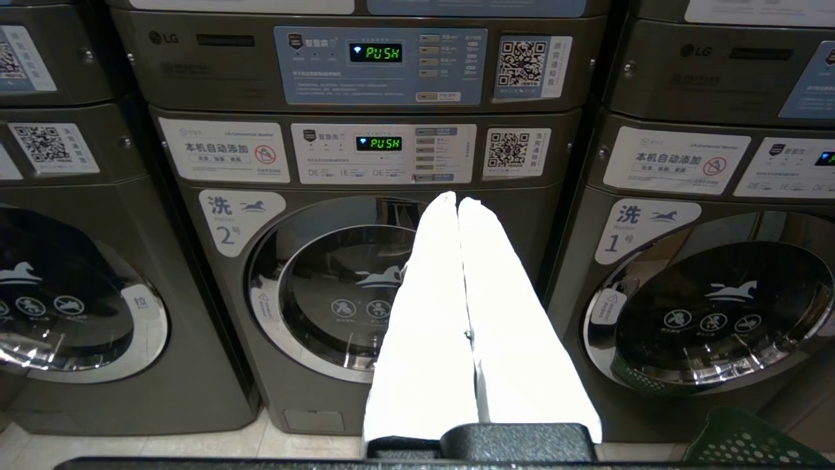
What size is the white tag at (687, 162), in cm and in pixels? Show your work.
Real size ≈ 19.4 cm
Edges: (609, 156), (736, 166)
Size in pixels = √((736 - 609)² + (166 - 156)²) = 127 px
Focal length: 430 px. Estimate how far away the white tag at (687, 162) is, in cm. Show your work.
Depth = focal length × real size / size in pixels = 430 × 19.4 / 127 = 65.7 cm
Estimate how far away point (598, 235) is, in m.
0.77
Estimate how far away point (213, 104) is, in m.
0.61
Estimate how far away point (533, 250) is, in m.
0.83
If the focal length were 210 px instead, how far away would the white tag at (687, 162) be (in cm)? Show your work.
Depth = focal length × real size / size in pixels = 210 × 19.4 / 127 = 32.1 cm
